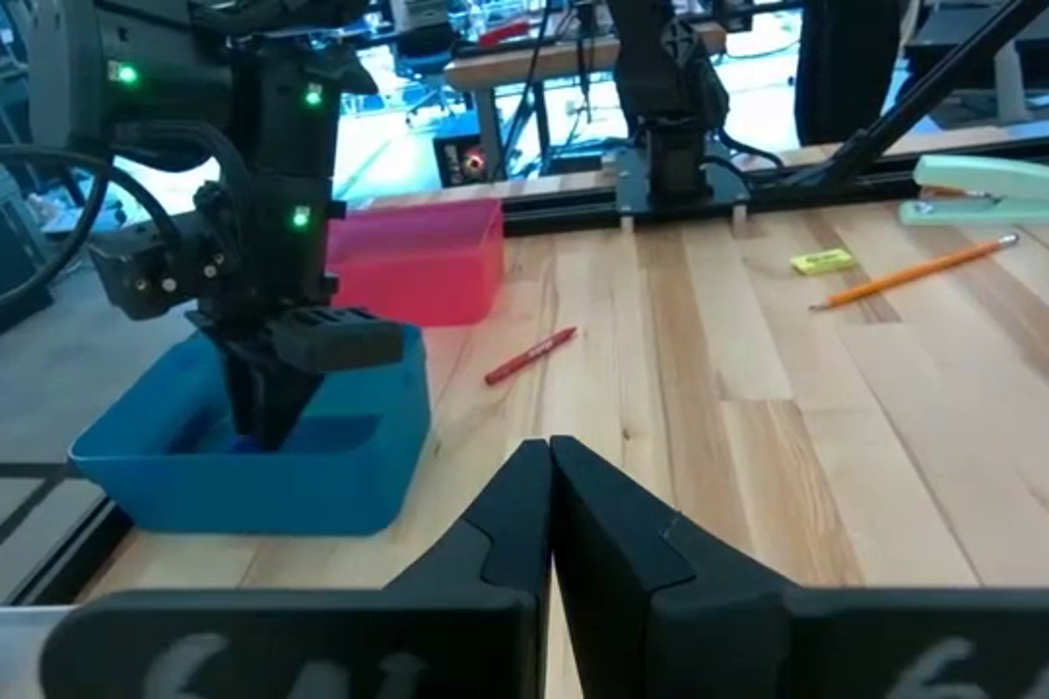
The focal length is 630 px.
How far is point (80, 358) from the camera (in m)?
2.368
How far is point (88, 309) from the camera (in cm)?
274.1
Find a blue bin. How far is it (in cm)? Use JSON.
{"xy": [247, 466], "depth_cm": 32.0}
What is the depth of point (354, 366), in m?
0.293
